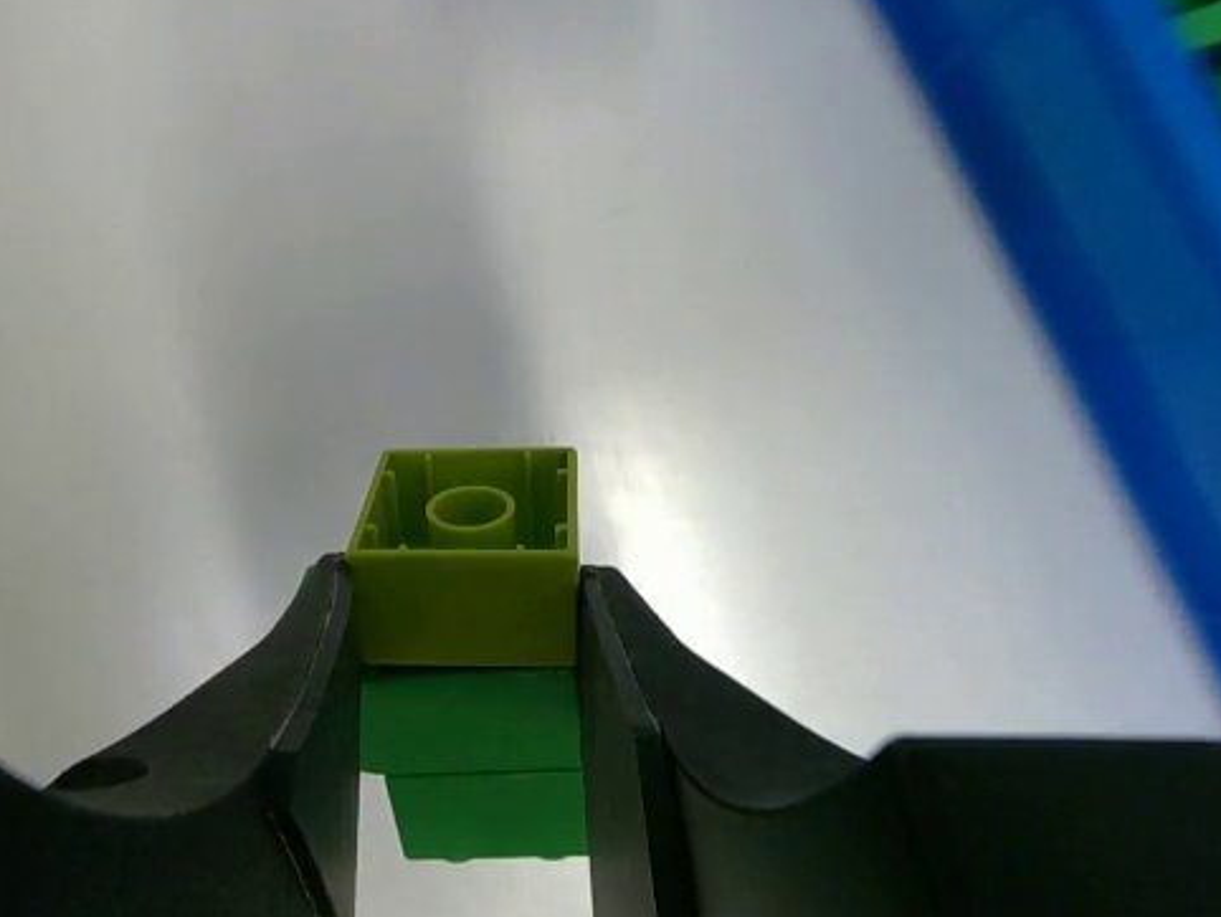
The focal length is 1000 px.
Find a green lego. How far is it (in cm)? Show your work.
Location: (462, 556)
Opposite edges: (348, 557), (576, 557)
Span in pixels = 576 - 348 = 228 px
Actual span ≈ 3.0 cm
Distance = focal length · actual span / span in pixels = 1000 · 3.0 / 228 = 13.2 cm
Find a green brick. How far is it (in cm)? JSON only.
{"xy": [444, 720], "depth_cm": 14.0}
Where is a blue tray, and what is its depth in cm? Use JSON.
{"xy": [1138, 221], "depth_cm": 21.0}
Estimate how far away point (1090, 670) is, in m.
0.270
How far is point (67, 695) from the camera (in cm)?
27.5
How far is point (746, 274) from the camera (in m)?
0.270
